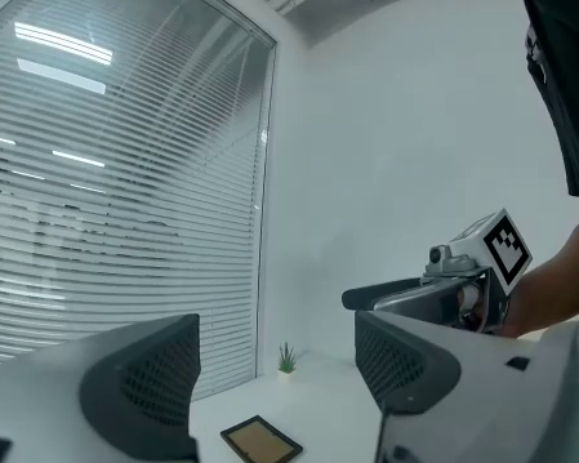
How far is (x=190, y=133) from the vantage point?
531 millimetres

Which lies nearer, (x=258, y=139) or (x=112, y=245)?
(x=112, y=245)

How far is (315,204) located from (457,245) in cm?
70.2

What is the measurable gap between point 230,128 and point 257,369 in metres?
0.910

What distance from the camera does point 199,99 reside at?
54.6 cm

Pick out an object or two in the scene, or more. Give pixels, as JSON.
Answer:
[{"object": "table", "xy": [329, 432]}]

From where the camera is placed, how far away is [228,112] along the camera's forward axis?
0.637m

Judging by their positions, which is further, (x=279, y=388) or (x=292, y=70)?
(x=292, y=70)

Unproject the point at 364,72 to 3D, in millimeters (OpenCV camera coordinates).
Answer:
(397, -833, 803)

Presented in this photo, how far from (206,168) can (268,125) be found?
345 millimetres

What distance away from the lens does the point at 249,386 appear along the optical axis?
1.818ft

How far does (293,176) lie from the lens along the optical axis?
33.01 inches

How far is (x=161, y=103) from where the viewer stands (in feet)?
1.487

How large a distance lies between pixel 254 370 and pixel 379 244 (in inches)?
26.41

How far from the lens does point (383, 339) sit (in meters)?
0.067

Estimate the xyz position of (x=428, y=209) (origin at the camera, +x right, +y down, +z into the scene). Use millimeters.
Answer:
(491, -72, 597)

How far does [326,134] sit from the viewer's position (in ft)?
2.907

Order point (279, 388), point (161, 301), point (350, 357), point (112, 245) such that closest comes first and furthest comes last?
1. point (112, 245)
2. point (161, 301)
3. point (279, 388)
4. point (350, 357)
